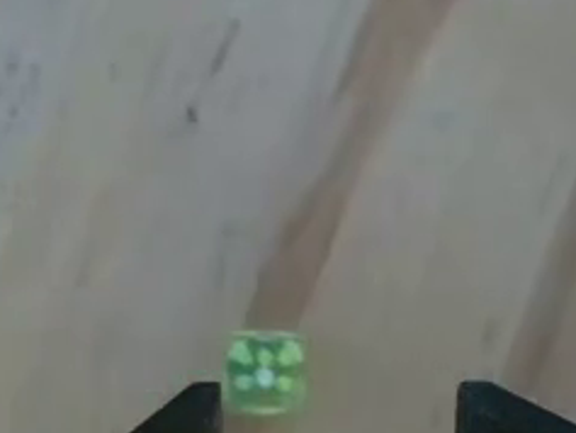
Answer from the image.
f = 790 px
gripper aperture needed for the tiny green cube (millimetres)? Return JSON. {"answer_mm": 15}
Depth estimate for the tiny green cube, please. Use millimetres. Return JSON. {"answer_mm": 143}
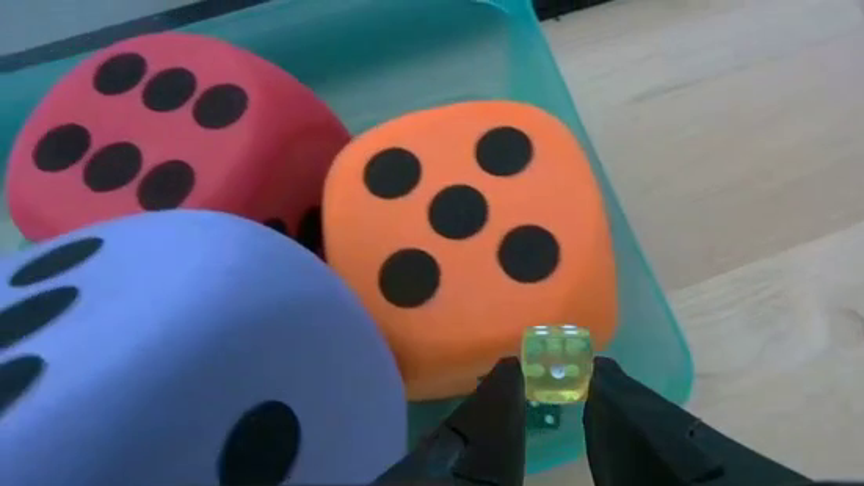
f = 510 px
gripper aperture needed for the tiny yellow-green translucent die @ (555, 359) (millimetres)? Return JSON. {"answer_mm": 14}
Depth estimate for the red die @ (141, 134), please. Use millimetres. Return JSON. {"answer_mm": 146}
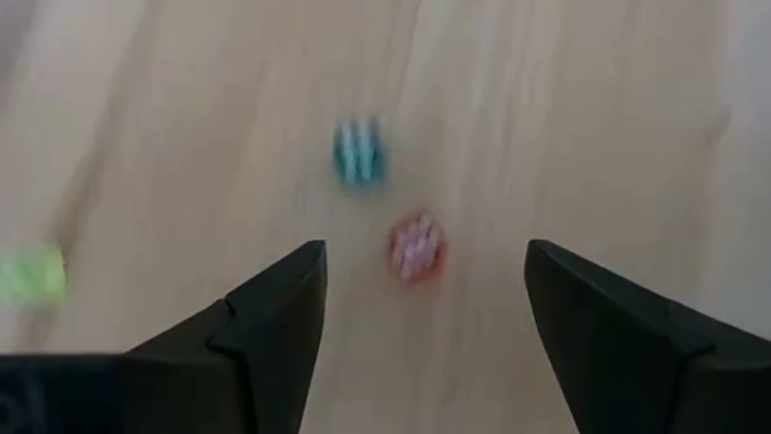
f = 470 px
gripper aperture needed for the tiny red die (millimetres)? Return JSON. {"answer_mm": 18}
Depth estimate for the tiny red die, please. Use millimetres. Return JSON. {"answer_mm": 139}
